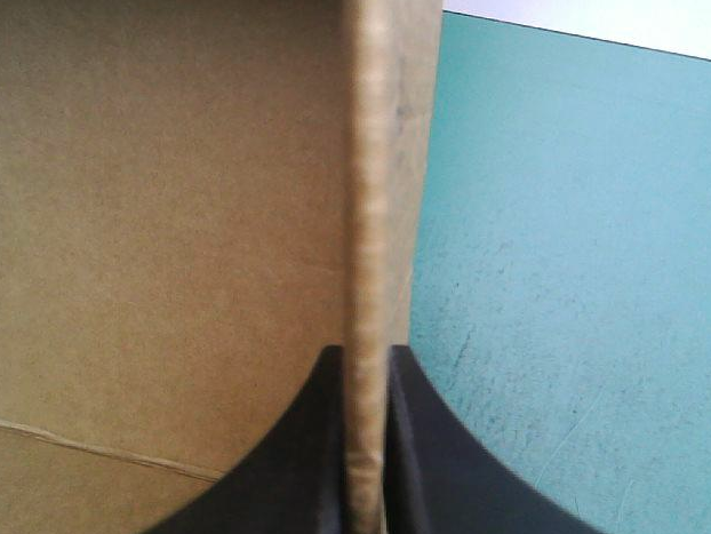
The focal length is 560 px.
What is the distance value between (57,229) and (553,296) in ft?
1.073

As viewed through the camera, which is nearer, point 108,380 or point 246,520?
point 246,520

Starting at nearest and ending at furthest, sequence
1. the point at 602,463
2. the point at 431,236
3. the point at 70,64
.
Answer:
1. the point at 70,64
2. the point at 602,463
3. the point at 431,236

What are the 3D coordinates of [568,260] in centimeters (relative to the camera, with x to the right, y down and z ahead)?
(15.5, -0.5, 41.2)

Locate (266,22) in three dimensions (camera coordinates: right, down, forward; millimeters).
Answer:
(-25, -68, 156)

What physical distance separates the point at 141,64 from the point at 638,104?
417 mm

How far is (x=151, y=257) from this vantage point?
177 millimetres

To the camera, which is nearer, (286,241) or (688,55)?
(286,241)

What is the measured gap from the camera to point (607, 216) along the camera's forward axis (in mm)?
420

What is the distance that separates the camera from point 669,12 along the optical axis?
478mm

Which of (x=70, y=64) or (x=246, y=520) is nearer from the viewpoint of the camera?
(x=246, y=520)

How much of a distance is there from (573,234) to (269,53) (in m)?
0.323

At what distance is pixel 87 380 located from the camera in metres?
0.190

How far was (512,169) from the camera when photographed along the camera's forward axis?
1.466ft

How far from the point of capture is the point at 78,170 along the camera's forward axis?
0.566 ft

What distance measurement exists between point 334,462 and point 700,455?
1.180 ft

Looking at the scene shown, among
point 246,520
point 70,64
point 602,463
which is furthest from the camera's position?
point 602,463

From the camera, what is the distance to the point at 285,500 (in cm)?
6.8

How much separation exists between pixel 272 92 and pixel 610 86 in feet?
1.297

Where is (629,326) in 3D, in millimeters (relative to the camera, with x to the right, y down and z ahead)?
(186, 40, 389)

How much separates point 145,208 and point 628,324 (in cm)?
33.6

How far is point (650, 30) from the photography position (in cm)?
47.3

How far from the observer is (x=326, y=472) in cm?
7.5
